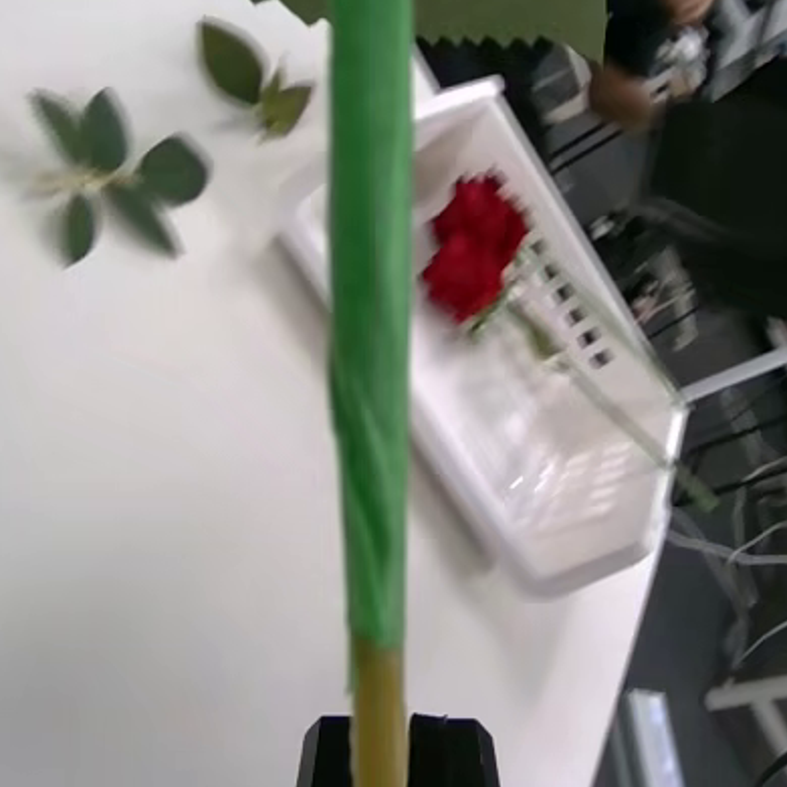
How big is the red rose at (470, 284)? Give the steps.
Physical span ≈ 6.2 cm
Opposite edges: (436, 255), (491, 301)
Span in pixels = √((491 − 436)² + (301 − 255)²) = 72 px
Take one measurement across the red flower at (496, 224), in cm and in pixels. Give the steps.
Physical span ≈ 6.9 cm
Opposite edges: (453, 200), (522, 238)
Span in pixels = √((522 − 453)² + (238 − 200)²) = 79 px
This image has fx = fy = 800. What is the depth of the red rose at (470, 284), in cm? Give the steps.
Distance from the camera = focal length × physical span / span in pixels = 800 × 6.2 / 72 = 68.9 cm
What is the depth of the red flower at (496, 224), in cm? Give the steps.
Distance from the camera = focal length × physical span / span in pixels = 800 × 6.9 / 79 = 69.9 cm
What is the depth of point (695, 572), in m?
2.887
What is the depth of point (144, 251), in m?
0.478
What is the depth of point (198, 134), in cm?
56.1
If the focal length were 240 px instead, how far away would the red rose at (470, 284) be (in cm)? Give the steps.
Distance from the camera = focal length × physical span / span in pixels = 240 × 6.2 / 72 = 20.7 cm
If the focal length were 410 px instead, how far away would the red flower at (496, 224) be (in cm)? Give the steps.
Distance from the camera = focal length × physical span / span in pixels = 410 × 6.9 / 79 = 35.8 cm
